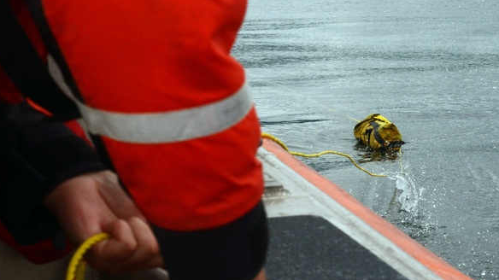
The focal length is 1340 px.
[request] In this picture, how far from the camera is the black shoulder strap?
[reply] 157 centimeters.
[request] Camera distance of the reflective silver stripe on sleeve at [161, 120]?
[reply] 144 centimeters.
